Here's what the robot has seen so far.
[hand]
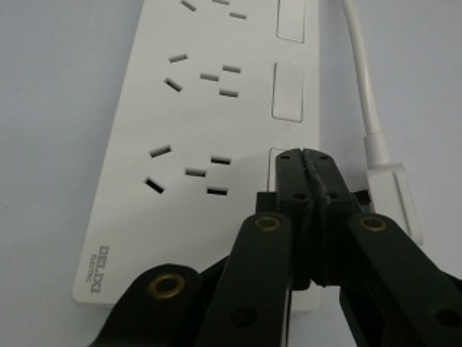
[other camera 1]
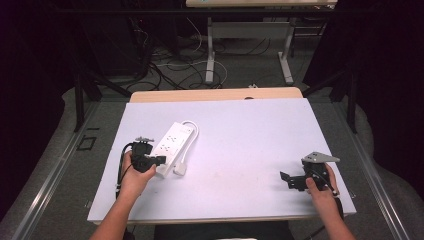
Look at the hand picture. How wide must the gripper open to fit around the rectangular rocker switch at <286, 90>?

I'd say 0.014 metres.

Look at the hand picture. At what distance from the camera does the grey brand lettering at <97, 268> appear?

Roughly 0.105 metres from the viewpoint.

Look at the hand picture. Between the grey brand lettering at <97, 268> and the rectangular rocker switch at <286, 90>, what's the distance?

~0.103 metres

